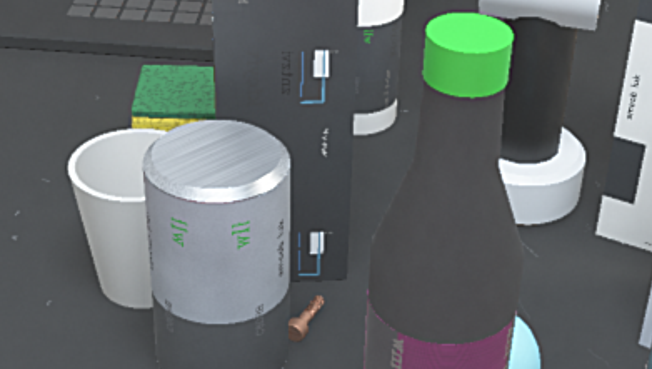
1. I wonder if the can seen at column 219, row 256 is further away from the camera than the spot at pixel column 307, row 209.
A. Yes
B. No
B. No
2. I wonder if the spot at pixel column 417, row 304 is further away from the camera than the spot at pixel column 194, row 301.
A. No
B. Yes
A. No
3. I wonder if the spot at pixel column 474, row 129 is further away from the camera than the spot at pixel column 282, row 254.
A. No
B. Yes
A. No
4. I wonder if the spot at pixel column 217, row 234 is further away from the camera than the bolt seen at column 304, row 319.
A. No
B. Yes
A. No
